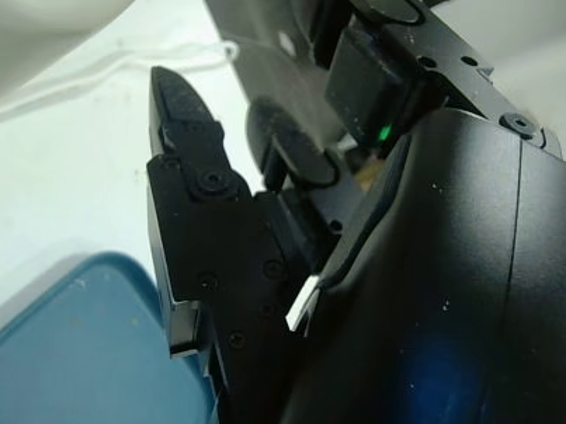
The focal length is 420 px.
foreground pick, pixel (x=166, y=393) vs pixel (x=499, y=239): pixel (x=499, y=239)
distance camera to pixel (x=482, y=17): 111.8 inches
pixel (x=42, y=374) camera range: 9.0 inches
